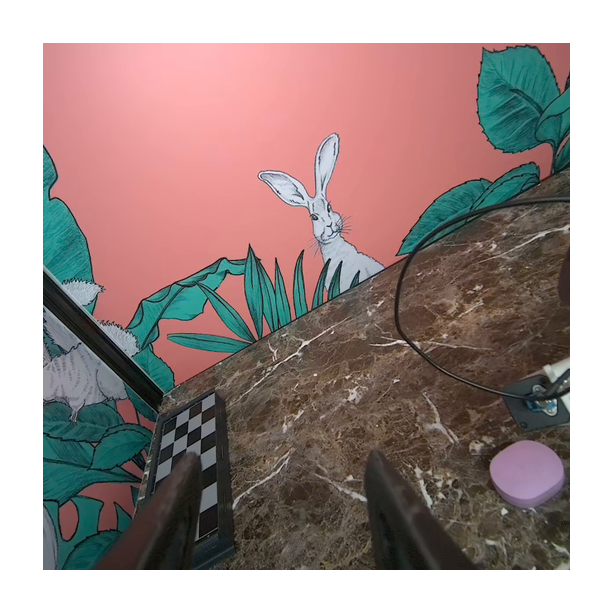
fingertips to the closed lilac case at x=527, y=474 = 0.299m
